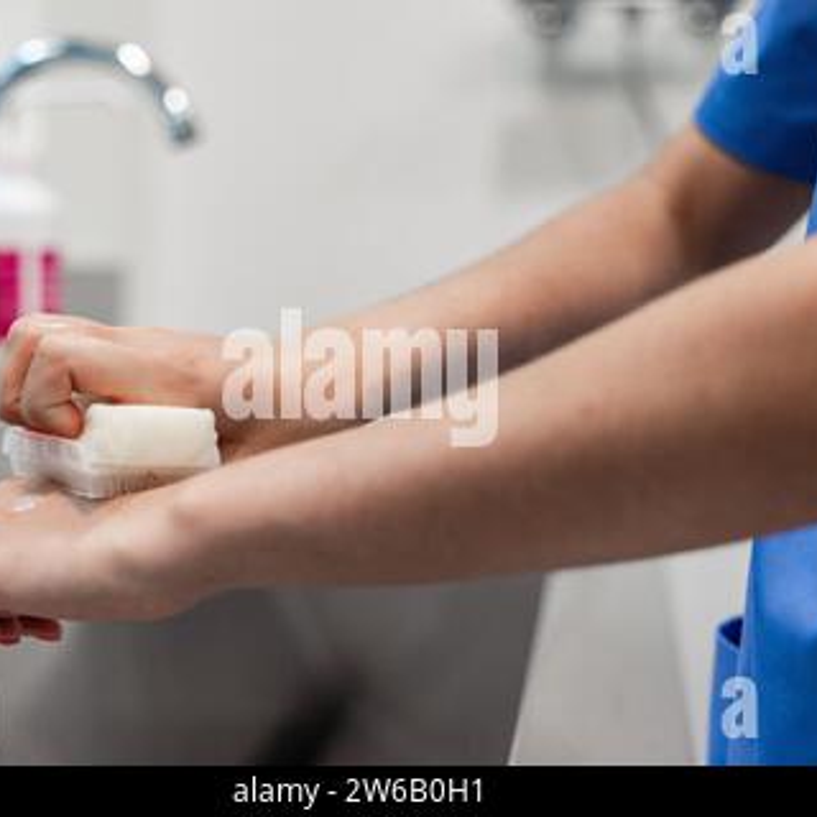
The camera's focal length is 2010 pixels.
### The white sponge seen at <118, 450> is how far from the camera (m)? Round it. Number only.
0.82

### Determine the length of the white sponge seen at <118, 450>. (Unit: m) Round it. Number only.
0.08

